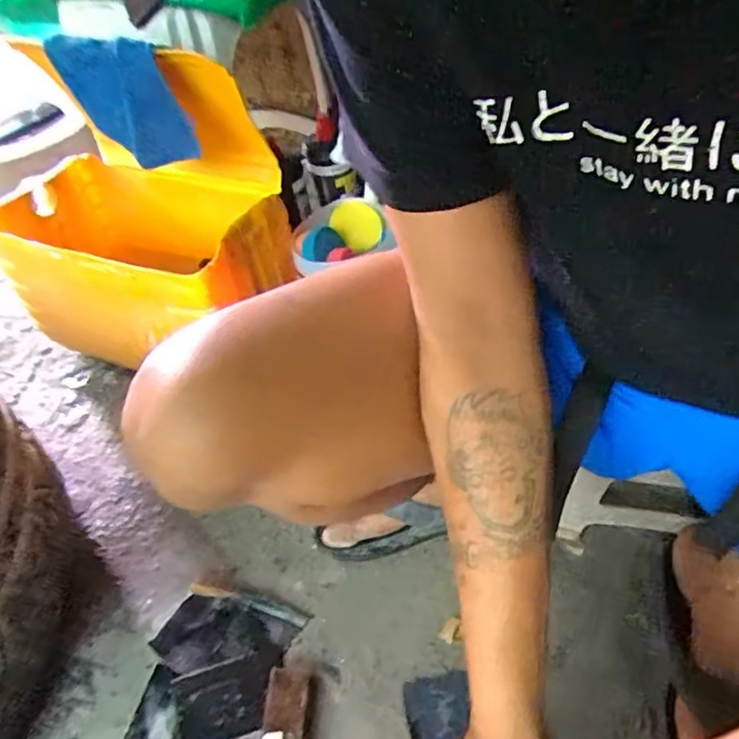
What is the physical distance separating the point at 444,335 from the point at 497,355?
1.29 inches

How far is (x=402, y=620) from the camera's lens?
24.88 inches

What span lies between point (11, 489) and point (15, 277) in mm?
349

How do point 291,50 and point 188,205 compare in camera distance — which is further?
point 291,50

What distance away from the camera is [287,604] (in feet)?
2.133

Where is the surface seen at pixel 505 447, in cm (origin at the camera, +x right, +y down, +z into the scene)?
(7.9, 4.5, 33.9)

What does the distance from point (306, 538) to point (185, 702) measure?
0.683ft

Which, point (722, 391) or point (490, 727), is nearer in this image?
point (490, 727)

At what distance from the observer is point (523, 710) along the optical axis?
1.039 feet

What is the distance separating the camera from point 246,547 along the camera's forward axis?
2.343 ft

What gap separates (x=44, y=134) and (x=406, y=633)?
1143 millimetres

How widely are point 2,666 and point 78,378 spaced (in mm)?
460

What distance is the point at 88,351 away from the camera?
90.5 cm

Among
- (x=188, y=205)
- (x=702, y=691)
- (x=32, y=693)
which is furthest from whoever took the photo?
(x=188, y=205)

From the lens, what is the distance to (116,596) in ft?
2.237

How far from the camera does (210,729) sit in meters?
0.579

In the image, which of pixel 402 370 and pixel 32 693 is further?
pixel 32 693

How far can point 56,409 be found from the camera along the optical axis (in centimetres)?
86.3

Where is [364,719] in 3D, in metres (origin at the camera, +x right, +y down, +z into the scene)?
(-0.005, 0.344, 0.577)

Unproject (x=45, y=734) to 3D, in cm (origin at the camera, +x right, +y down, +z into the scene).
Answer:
(-32.5, 36.5, 58.8)

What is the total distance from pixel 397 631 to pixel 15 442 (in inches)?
17.94

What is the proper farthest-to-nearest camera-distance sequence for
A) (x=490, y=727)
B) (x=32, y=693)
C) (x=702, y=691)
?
(x=32, y=693) > (x=702, y=691) > (x=490, y=727)

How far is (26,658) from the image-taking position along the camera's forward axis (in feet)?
1.874
